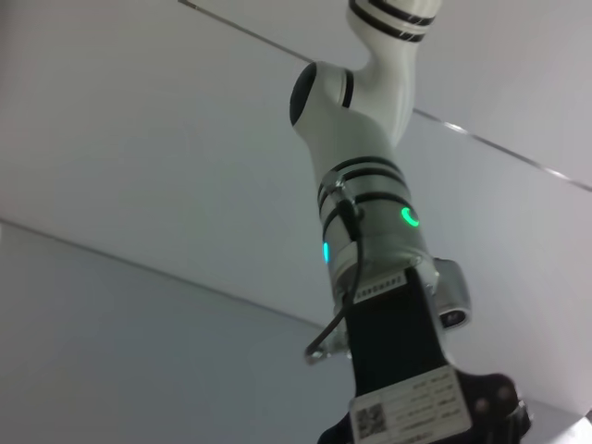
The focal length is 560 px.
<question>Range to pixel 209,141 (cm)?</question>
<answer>Approx. 74.0 centimeters</answer>
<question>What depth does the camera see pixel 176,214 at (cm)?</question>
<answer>Approx. 78.3 centimeters</answer>
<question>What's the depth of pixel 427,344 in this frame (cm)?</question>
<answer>Approx. 25.5 centimeters</answer>
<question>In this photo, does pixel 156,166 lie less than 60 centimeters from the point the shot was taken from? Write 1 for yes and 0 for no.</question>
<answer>0</answer>
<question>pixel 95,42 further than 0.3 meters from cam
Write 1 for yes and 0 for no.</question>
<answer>1</answer>
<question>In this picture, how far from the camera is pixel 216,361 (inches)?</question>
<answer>Approx. 27.5 inches</answer>
